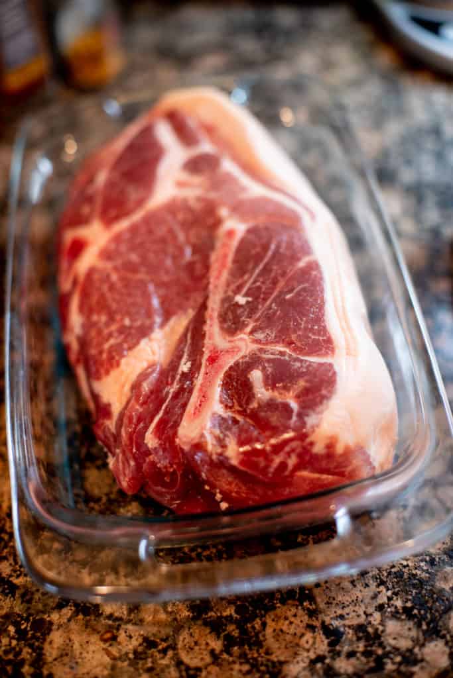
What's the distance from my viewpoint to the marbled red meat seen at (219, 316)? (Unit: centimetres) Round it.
45
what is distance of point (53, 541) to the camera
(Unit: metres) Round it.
0.42
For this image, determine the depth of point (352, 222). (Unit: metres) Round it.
0.54
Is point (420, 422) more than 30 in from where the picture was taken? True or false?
False.
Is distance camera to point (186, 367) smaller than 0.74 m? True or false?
True.
